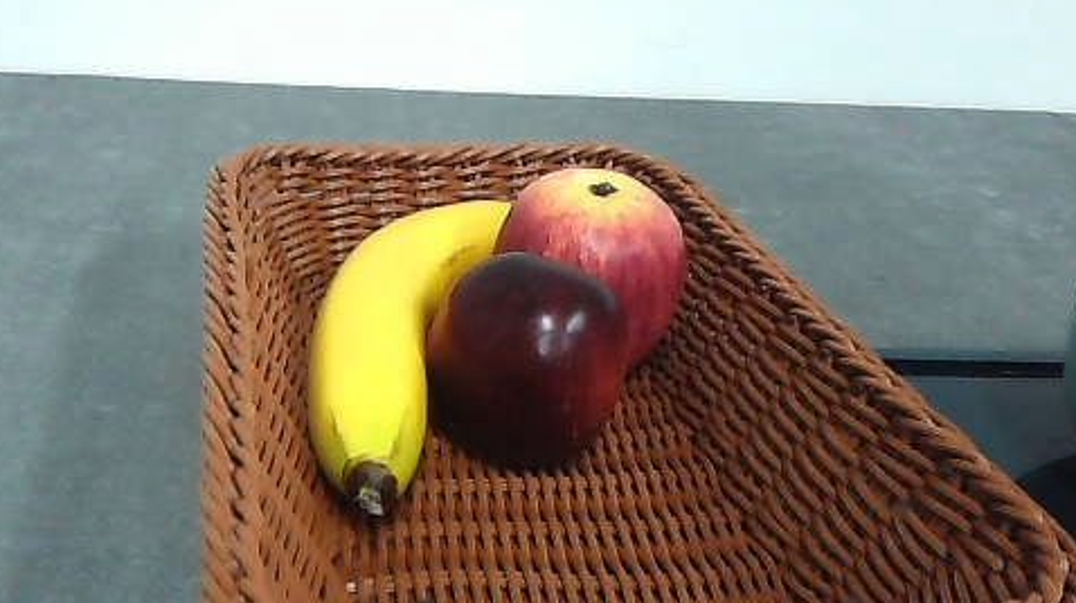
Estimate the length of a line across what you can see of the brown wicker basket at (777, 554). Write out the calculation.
Real size ≈ 19.4 cm
Edge pixels: (204, 456), (976, 449)
Size in the image = √((976 − 204)² + (456 − 449)²) = 772 px
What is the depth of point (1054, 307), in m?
0.491
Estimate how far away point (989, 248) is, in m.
0.547
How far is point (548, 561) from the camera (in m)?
0.302
